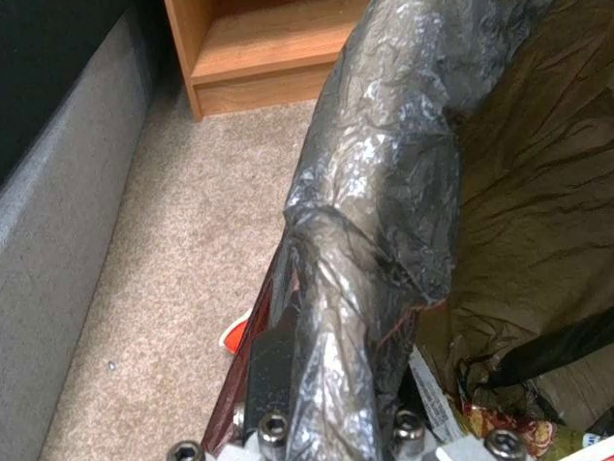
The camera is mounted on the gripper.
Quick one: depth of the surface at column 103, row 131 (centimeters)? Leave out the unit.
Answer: 69.8
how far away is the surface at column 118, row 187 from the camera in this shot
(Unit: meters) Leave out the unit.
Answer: 0.768
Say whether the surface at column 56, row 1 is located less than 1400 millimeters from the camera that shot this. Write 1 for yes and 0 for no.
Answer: 1
